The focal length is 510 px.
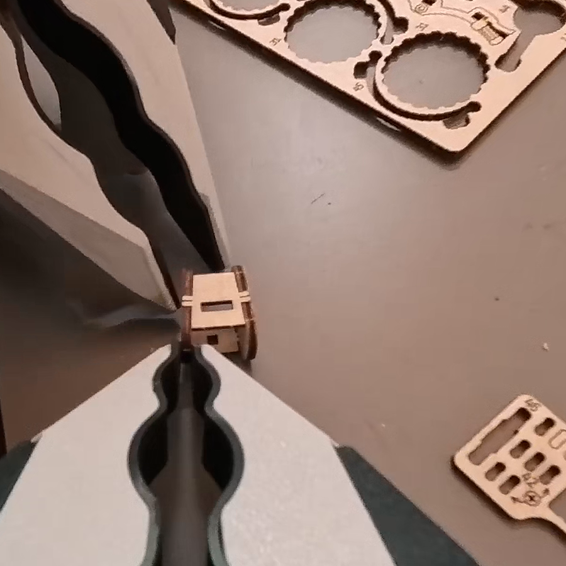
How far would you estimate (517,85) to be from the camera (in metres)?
0.201

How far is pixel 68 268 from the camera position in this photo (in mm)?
174

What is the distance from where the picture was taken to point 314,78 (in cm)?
21.1

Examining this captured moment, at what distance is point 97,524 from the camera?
0.221 feet

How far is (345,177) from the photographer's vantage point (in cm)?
19.0
